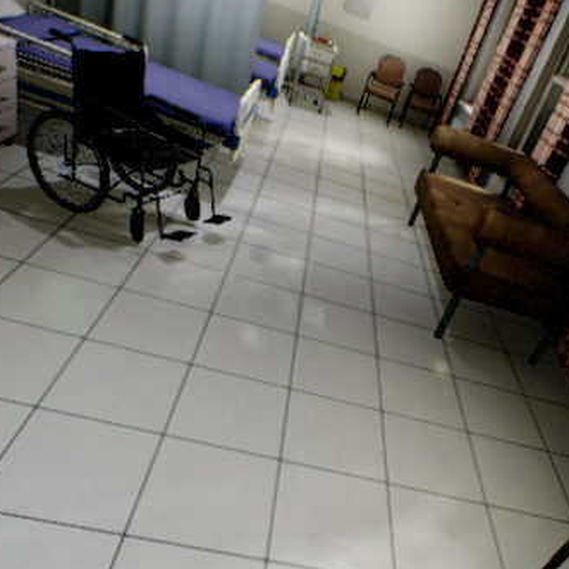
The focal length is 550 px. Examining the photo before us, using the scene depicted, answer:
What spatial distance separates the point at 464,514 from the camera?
2300mm

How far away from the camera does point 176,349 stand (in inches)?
112

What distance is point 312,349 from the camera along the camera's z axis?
314cm

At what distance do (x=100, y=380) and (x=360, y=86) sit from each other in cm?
828

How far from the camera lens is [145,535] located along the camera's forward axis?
1.91 m

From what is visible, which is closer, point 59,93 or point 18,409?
point 18,409

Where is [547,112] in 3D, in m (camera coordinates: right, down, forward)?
(2.79, -1.79, 5.74)

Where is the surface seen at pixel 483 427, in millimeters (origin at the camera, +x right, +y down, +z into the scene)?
(1124, 804, 2896)

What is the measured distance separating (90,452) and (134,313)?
3.23 ft

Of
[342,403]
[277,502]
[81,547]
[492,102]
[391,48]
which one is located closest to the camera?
[81,547]

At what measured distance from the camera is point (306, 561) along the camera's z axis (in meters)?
1.94

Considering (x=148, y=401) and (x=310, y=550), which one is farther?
(x=148, y=401)

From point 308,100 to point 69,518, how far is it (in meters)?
7.96

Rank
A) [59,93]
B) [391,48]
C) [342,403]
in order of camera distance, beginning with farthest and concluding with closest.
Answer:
[391,48] > [59,93] > [342,403]

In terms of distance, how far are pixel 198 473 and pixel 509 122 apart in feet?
19.1

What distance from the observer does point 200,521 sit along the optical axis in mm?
2002

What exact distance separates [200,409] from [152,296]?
0.92 meters

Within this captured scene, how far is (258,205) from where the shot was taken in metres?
4.77

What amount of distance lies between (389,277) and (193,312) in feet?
5.63

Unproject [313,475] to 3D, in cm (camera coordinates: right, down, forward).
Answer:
(13, 84, 232)

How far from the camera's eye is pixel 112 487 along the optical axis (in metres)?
2.06

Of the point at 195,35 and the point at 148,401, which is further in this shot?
the point at 195,35

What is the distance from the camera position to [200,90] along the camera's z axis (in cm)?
485
